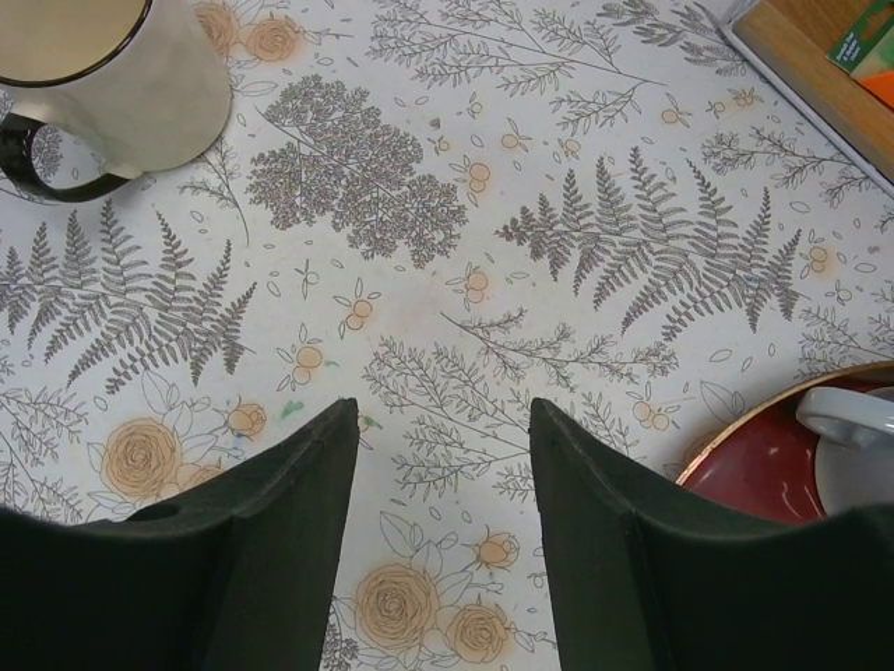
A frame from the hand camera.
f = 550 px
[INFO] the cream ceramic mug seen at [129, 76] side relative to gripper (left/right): left
